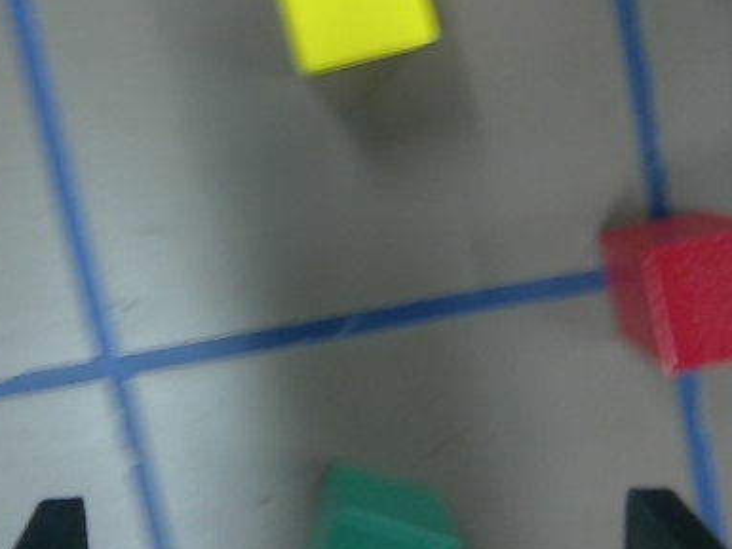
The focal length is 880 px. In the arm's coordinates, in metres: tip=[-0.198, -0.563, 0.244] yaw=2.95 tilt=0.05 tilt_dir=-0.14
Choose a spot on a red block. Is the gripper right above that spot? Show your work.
Red block: at (696, 280)
Spot straight below the gripper: (335, 262)
Gap right in the picture ≈ 0.140 m
Gap up in the picture ≈ 0.004 m
Picture right, in the arm's axes = (cos(yaw), sin(yaw)) = (cos(2.95), sin(2.95)) = (-0.982, 0.190)
Picture up, in the arm's axes = (-sin(yaw), cos(yaw)) = (-0.190, -0.982)
Move = gap right × picture right + gap up × picture up = 0.140 × (-0.982, 0.190) + 0.004 × (-0.190, -0.982) = (-0.138, 0.023) m
New position = tip + move = (-0.198, -0.563) + (-0.138, 0.023) = (-0.336, -0.540) m
Length of the move = √((-0.138)² + 0.023²) = 0.140 m
Lined up (within 0.02 m)? 0.140 ≥ 0.02, so no
